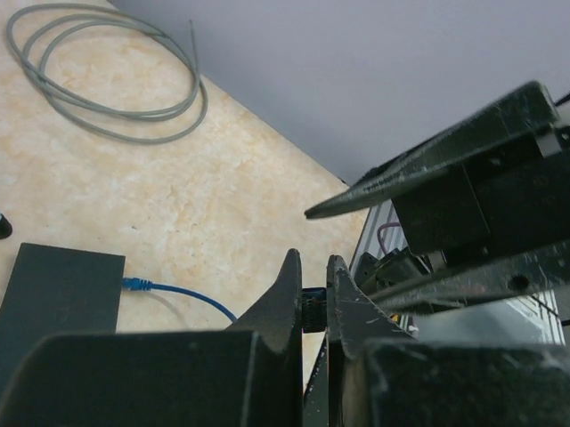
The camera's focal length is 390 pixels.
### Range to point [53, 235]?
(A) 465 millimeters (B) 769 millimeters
A

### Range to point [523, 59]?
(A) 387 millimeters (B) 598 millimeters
B

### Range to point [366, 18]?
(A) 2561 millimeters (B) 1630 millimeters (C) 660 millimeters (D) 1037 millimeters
C

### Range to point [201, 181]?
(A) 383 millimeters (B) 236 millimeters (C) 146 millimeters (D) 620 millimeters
D

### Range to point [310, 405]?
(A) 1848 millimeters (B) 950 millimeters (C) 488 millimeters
C

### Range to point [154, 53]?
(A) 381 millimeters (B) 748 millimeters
B

